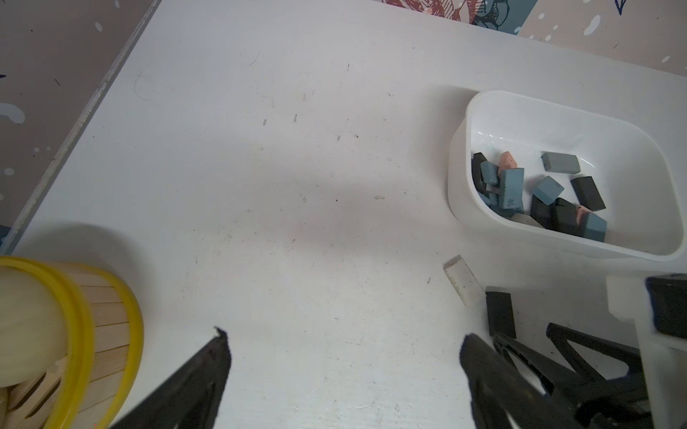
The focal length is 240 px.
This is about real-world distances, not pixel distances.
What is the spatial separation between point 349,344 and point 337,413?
0.056 meters

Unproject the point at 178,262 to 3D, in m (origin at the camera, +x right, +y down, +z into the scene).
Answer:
(-0.173, 0.053, 0.254)

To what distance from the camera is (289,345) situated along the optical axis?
24.1cm

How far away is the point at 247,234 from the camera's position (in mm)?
271

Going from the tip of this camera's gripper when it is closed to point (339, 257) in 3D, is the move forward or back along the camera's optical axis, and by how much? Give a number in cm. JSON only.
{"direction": "forward", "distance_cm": 17.7}

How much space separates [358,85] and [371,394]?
0.358 meters

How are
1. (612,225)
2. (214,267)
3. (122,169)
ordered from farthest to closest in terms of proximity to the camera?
(612,225) → (122,169) → (214,267)

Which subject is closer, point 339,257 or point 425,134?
point 339,257

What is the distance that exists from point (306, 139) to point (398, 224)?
15.4 centimetres

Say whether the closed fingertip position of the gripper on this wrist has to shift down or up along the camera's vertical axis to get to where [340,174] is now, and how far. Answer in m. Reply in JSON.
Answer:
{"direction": "up", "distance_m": 0.091}

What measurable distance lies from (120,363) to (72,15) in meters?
0.397

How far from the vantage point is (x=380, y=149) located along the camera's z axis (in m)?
0.321

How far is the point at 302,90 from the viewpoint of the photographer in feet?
1.110

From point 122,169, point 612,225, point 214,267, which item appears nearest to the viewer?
point 214,267

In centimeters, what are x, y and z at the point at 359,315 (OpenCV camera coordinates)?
(1.8, 10.5, 25.5)

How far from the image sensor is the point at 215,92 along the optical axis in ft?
1.061

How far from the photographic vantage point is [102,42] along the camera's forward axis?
0.334m

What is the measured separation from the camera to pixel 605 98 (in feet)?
1.294

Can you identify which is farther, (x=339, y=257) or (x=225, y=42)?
(x=225, y=42)

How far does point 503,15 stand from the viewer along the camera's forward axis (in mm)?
418

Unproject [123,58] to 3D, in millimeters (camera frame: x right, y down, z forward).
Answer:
(-298, -193, 327)

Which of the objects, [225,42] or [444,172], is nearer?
[444,172]

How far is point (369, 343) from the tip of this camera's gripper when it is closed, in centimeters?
17.4

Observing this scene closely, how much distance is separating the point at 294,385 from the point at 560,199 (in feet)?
1.246

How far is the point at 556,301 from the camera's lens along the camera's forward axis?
0.923 ft

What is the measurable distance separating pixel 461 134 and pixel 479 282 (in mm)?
161

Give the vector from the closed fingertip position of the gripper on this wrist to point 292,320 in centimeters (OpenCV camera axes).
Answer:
(-5.1, 5.6, 15.3)
